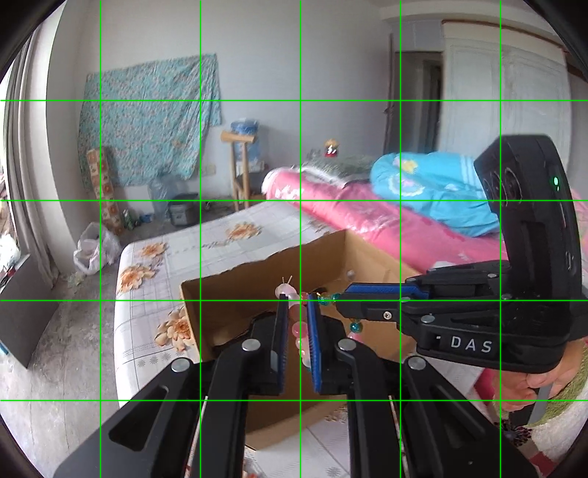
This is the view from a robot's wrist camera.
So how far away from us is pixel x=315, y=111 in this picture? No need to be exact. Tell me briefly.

The depth is 202 cm.

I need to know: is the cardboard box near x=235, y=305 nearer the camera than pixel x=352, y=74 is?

yes

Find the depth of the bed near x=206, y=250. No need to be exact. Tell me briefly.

Estimated at 55 cm.

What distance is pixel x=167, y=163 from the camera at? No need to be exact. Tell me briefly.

About 166 cm from the camera.

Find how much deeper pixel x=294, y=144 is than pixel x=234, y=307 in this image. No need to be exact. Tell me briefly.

175 cm more distance.

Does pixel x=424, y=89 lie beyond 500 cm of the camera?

no

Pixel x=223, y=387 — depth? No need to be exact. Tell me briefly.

Depth: 6 cm.

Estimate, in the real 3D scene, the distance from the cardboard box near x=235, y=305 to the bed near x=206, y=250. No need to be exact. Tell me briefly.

23 cm or so.

